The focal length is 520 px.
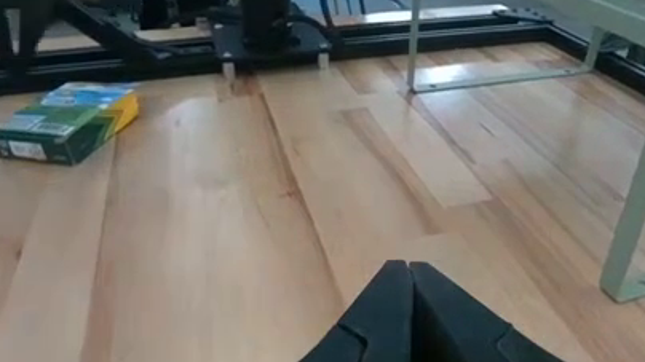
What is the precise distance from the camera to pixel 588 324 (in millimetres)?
271

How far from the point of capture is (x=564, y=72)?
57.7 cm

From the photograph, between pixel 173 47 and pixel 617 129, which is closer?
pixel 617 129

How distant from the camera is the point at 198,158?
1.432 feet

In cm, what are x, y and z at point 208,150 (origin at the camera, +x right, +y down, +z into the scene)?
(-9.5, -2.5, 44.7)

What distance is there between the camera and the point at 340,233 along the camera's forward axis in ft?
1.138

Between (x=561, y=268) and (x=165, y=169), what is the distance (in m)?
0.303

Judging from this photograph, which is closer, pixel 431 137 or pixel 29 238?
pixel 29 238

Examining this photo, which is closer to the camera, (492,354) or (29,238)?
(492,354)

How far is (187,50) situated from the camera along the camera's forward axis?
593mm

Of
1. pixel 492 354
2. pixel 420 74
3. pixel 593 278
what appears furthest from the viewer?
pixel 420 74

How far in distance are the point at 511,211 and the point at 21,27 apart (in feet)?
1.279

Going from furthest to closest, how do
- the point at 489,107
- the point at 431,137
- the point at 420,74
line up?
the point at 420,74 → the point at 489,107 → the point at 431,137

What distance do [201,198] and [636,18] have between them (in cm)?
29.6

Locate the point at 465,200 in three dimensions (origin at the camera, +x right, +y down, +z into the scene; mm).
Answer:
(106, 14, 374)

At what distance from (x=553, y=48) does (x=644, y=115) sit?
0.196 meters

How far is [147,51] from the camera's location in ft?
1.879

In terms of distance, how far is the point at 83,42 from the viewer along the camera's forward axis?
643 millimetres

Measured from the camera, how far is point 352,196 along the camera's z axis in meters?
0.383

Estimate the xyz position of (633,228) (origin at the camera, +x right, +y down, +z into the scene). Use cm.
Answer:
(16.5, 2.5, 26.0)

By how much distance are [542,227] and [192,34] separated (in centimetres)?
50.9

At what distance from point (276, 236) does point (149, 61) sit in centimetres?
32.2

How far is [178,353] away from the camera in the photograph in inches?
10.63
